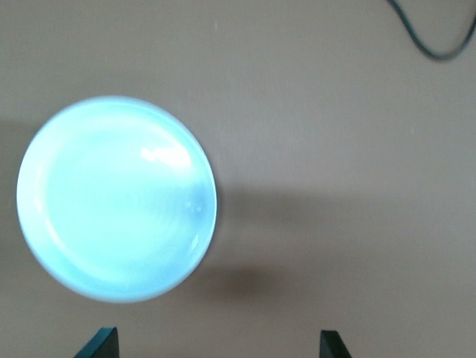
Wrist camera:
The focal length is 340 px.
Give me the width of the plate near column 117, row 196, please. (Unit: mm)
roughly 189 millimetres
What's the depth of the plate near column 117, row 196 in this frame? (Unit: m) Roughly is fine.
The camera is 0.33 metres from the plate near column 117, row 196.
